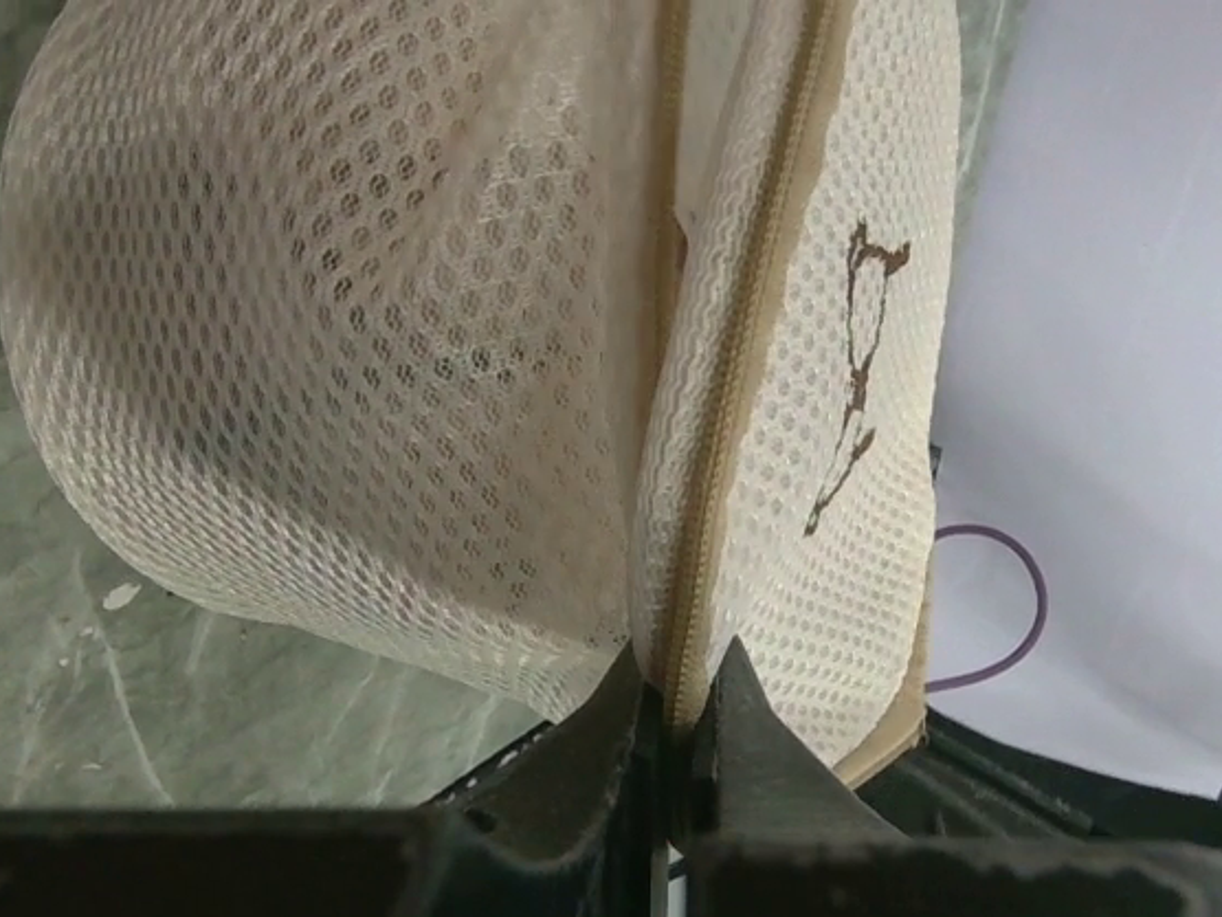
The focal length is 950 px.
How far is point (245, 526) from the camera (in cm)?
16.1
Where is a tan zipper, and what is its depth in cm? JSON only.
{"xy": [732, 390], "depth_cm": 11.3}
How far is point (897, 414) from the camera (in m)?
0.170
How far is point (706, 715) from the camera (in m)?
0.105
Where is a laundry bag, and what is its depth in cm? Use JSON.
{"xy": [473, 269], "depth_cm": 13.4}
